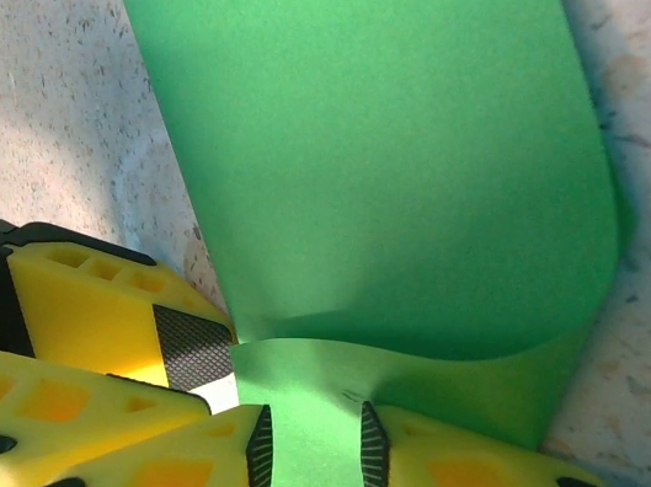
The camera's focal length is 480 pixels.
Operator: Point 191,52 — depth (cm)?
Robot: Its depth is about 12 cm.
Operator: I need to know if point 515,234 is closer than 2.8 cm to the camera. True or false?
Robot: false
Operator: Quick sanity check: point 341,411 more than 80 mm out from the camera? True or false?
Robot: true
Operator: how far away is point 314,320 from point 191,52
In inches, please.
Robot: Roughly 3 in in a straight line.
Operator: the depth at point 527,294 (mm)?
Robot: It's 69 mm away.
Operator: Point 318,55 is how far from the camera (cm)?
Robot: 9 cm.
